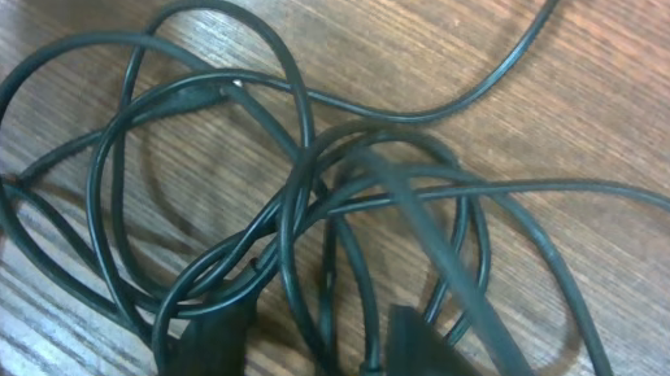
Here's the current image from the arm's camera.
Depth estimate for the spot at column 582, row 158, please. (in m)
The depth of the spot at column 582, row 158 is 0.133 meters.

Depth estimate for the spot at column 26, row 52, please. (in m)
The depth of the spot at column 26, row 52 is 0.140 meters.

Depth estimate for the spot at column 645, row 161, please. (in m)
The depth of the spot at column 645, row 161 is 0.133 meters.

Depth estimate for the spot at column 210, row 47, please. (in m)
The depth of the spot at column 210, row 47 is 0.139 meters.

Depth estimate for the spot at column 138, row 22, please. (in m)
The depth of the spot at column 138, row 22 is 0.141 meters.

